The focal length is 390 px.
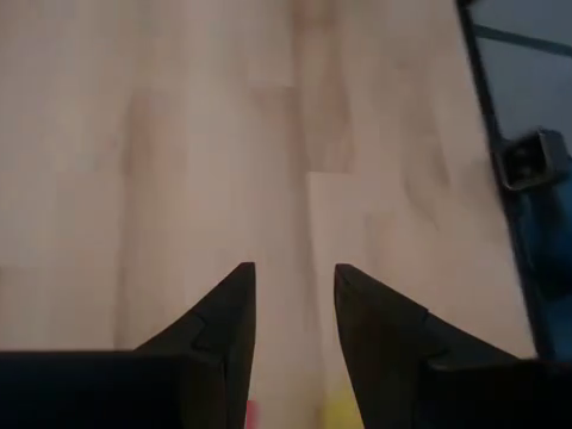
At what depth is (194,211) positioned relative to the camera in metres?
0.279

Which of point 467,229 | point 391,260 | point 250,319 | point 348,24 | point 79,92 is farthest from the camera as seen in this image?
point 348,24

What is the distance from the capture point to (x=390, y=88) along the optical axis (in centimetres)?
37.3

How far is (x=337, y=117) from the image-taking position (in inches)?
13.54

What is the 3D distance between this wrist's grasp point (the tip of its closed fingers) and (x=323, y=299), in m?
0.187

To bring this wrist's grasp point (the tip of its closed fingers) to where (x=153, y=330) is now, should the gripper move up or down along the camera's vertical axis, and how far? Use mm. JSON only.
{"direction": "down", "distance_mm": 56}

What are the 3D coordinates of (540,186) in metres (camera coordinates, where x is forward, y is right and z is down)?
(0.344, 0.221, -0.024)

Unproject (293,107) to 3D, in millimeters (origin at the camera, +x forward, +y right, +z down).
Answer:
(332, 6, -91)

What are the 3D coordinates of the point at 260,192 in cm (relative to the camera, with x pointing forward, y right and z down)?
(30.0, -2.0, -1.7)

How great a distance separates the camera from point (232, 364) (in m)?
0.066

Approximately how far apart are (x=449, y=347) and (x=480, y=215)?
33.7 centimetres

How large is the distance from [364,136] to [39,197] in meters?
0.260

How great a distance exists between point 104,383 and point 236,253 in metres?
0.246

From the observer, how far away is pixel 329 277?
0.297 metres

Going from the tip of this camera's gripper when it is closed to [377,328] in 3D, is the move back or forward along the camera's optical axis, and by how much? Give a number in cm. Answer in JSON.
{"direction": "back", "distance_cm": 3.2}

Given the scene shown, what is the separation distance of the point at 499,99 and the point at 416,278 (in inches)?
9.11

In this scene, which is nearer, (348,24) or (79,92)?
(79,92)

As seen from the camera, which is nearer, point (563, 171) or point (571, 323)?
point (563, 171)

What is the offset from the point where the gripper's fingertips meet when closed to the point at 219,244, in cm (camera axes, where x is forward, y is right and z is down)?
(16.8, -5.3, 0.2)

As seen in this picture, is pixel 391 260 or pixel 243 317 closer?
pixel 243 317

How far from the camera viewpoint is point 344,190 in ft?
1.065

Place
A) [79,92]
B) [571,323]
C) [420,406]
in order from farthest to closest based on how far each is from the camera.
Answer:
[571,323] > [79,92] > [420,406]

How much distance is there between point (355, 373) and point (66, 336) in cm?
21.0

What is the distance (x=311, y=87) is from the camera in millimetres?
344

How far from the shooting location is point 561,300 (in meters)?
0.632

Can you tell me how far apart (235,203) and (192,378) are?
25.4 cm

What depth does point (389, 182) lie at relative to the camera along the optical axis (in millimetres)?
341
